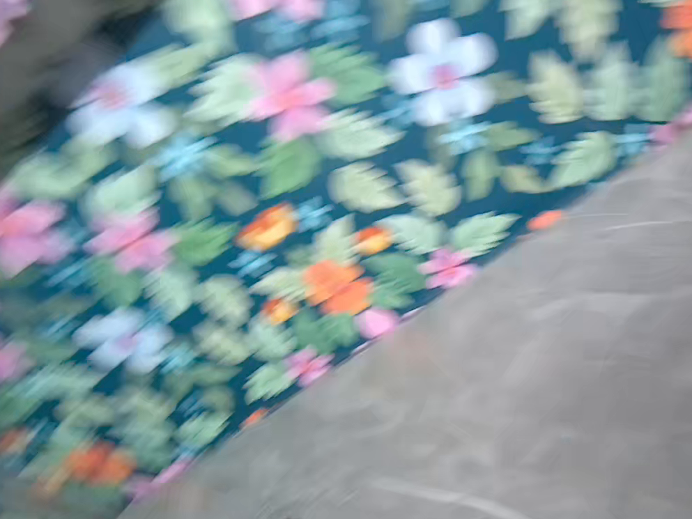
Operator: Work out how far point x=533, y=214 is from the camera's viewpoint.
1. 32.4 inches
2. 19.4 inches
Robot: 2.
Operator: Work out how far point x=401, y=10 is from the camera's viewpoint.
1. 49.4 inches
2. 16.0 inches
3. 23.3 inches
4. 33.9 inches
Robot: 2.
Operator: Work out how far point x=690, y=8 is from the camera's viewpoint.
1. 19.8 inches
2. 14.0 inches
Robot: 2.
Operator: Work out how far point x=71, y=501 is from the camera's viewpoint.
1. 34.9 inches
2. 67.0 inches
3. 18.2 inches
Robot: 1.
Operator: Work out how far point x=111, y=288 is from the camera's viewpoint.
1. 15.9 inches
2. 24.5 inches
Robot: 2.
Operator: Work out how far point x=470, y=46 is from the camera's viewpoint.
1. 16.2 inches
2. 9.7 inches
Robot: 1.
